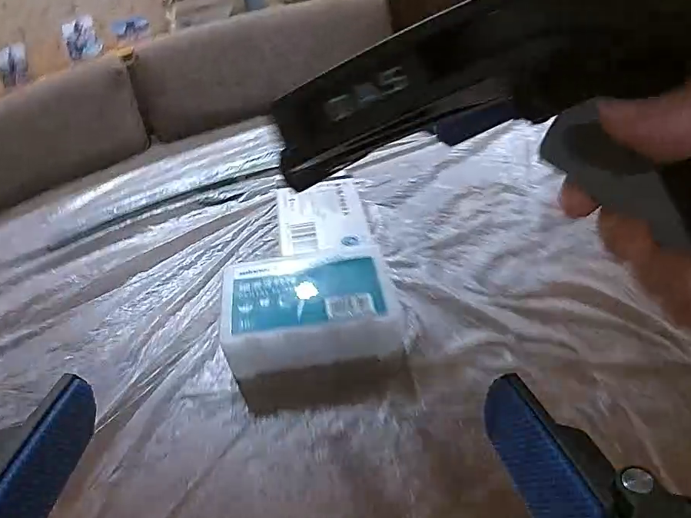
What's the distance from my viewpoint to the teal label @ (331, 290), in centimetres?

around 20.1 centimetres

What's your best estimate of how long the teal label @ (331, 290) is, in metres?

around 0.064 metres

